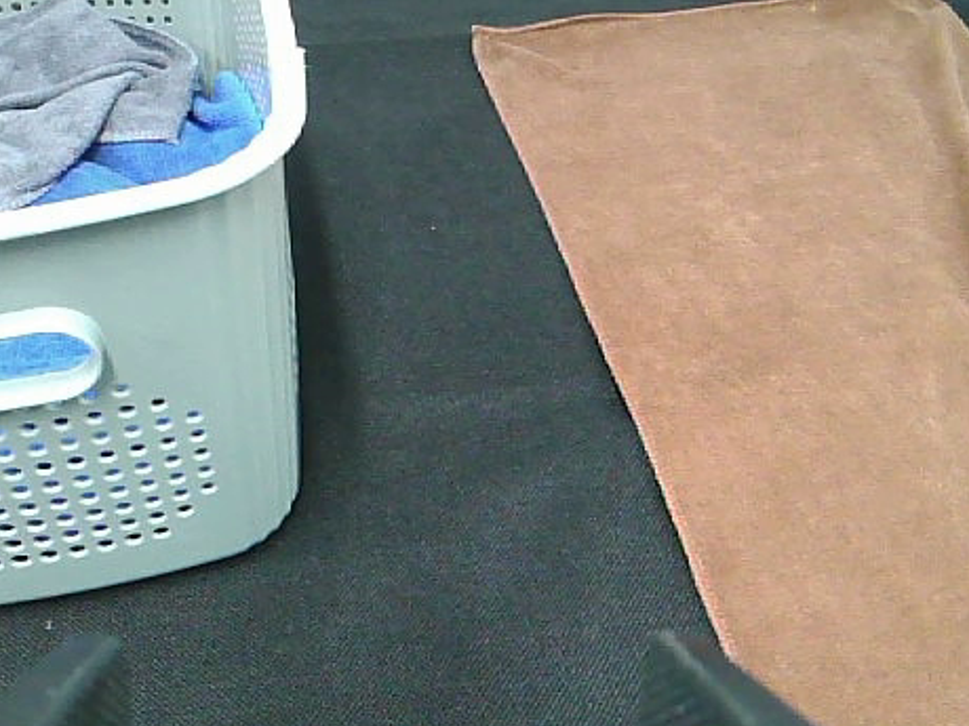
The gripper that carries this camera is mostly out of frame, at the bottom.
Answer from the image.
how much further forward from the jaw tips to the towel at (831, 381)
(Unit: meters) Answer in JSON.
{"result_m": 0.363}
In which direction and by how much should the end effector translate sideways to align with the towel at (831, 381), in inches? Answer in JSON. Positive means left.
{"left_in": -8.5}
